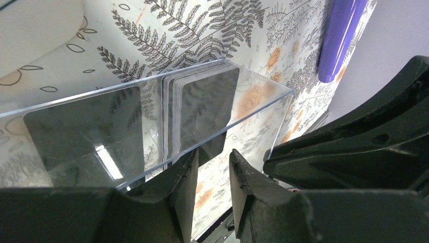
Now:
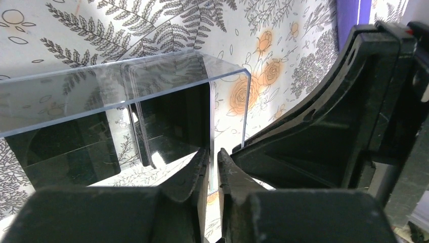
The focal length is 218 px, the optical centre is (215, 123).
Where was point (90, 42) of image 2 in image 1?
[142, 52]
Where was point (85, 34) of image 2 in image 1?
[139, 43]
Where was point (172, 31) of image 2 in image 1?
[212, 45]
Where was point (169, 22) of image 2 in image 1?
[211, 35]
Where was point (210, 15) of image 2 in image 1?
[242, 32]
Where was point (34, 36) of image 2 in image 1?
[92, 44]
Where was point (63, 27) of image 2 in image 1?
[122, 35]
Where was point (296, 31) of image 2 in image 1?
[296, 49]
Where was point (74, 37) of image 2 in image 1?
[129, 47]
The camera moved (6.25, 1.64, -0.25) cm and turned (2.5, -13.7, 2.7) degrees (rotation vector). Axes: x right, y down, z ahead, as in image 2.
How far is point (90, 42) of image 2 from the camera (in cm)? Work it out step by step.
In image 1: (142, 52)
Lens distortion: small
With the camera's turn undone = (142, 52) rotated by (-2.5, 13.7, -2.7) degrees = (194, 68)
Disparity in x = 194 - 90 = 104 px
Pixels from centre = 194 - 215 = -21 px
Depth = (focal length * move right - pixels from centre * move ahead) / disparity = (218 * 6.25 - (-21) * (-0.25)) / 104 = (1362.5 - 5.25) / 104 = 1357.25 / 104 = 13.1 cm
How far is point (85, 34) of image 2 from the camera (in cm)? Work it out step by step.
In image 1: (139, 43)
Lens distortion: small
With the camera's turn undone = (139, 43) rotated by (-2.5, 13.7, -2.7) degrees = (191, 60)
Disparity in x = 191 - 85 = 106 px
Pixels from centre = 191 - 215 = -24 px
Depth = (focal length * move right - pixels from centre * move ahead) / disparity = (218 * 6.25 - (-24) * (-0.25)) / 106 = (1362.5 - 6) / 106 = 1356.5 / 106 = 12.8 cm
